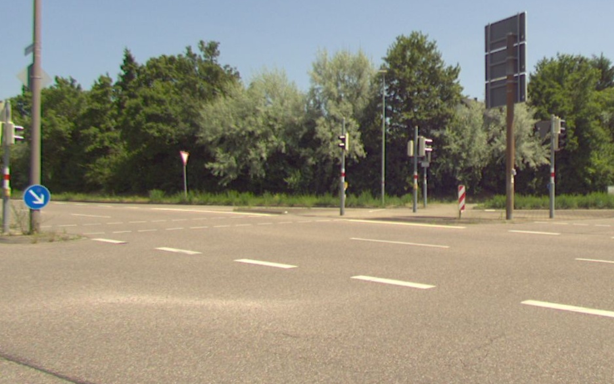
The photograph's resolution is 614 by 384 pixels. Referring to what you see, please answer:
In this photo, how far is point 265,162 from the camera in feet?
134

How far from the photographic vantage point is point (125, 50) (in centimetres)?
5330

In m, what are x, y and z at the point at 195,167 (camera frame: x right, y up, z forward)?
(-6.94, 1.56, 44.02)

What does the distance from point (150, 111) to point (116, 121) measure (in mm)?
11831

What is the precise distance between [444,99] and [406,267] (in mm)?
30166

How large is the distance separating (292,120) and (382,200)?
8.60 m

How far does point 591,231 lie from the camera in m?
15.7

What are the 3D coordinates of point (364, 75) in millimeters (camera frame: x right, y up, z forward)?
(3429, 6668, 38565)

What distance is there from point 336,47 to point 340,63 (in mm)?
937

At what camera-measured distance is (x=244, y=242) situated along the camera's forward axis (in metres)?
14.7

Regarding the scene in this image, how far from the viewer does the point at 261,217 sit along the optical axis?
75.6 ft

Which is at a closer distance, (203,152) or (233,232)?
(233,232)

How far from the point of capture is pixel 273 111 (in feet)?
133

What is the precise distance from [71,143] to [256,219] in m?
35.7

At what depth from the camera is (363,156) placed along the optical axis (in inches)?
1454

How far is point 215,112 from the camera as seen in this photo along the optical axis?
42.0 m

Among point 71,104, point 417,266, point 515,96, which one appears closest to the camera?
point 417,266

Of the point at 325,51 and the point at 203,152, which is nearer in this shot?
the point at 325,51

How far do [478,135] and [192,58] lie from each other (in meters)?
21.2

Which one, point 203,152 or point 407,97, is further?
point 203,152

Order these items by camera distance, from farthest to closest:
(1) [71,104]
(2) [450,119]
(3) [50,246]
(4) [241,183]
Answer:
(1) [71,104]
(4) [241,183]
(2) [450,119]
(3) [50,246]

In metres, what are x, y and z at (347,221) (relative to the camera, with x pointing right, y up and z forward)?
(1.30, -0.90, 20.51)

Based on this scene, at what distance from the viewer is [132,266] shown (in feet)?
36.3
